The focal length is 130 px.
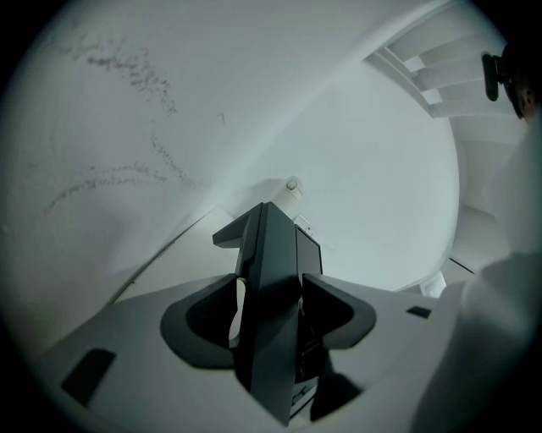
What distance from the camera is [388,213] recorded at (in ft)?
1.420

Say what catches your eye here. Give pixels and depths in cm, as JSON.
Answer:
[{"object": "telephone", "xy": [271, 253], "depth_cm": 10.3}]

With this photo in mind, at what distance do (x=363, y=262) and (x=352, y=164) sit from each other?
1.441 ft

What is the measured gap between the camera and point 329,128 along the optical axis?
1.066ft

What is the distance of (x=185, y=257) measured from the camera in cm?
15.3

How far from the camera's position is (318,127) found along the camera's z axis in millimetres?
322

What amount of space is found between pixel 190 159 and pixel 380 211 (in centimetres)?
60.8

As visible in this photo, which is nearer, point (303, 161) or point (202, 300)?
point (202, 300)

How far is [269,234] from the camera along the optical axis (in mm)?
109

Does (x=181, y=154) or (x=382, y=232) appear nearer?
(x=181, y=154)

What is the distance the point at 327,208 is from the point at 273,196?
7.87 inches

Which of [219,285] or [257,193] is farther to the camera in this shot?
[257,193]

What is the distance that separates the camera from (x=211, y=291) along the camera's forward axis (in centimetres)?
7.0

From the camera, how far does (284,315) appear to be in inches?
3.63

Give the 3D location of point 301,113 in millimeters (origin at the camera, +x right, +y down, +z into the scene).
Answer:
(85, -293, 306)

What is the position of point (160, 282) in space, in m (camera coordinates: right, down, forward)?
(-0.117, 0.071, 0.100)

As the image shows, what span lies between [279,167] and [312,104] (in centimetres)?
22.2

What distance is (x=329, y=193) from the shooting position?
1.269ft
